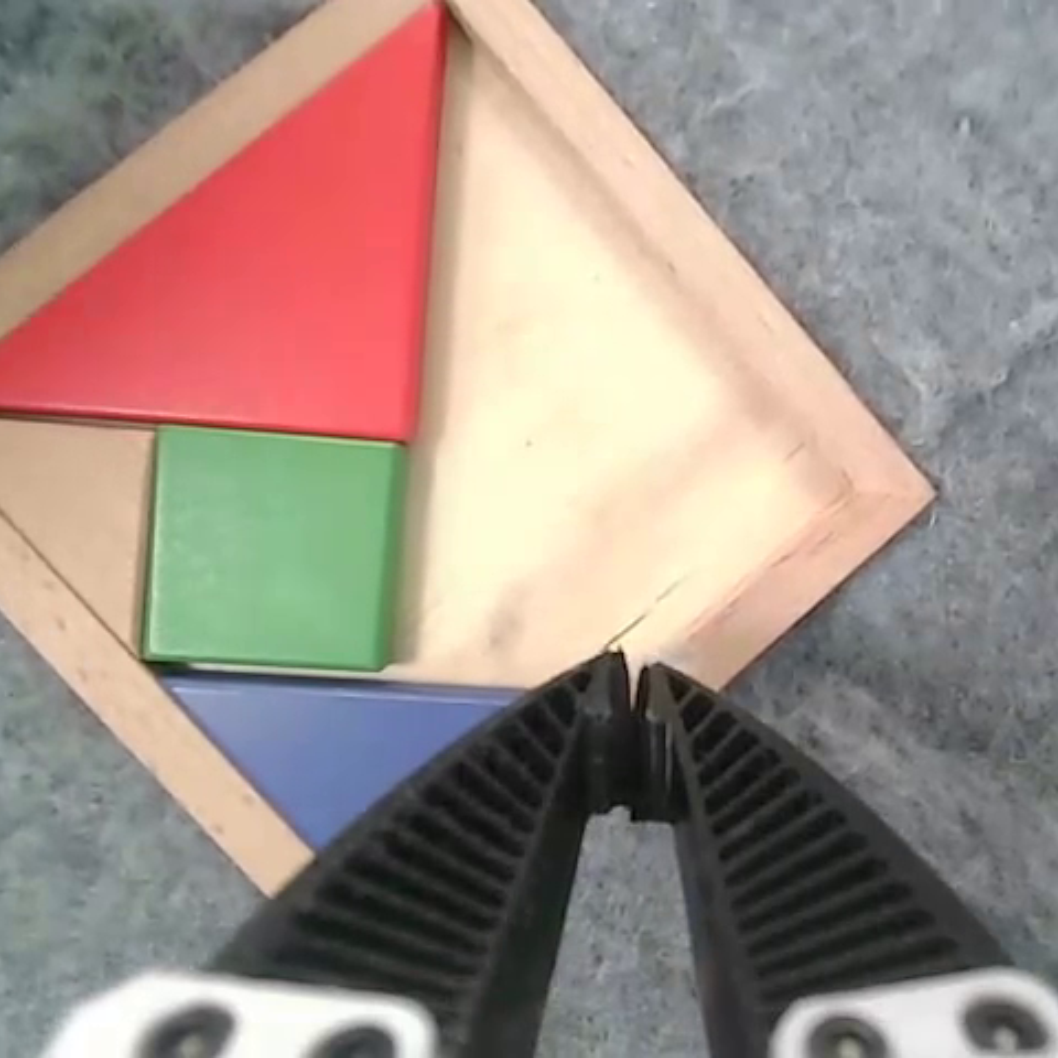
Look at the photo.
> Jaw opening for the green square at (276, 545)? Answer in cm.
approximately 3.7 centimetres
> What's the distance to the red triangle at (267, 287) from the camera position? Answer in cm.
approximately 15.7 centimetres
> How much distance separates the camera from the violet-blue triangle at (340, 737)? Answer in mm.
approximately 159 millimetres
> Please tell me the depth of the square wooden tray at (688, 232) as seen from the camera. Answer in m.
approximately 0.169 metres
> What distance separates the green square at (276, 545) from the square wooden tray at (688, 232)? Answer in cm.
approximately 8.4 centimetres
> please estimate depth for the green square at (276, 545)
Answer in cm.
approximately 15.6 centimetres
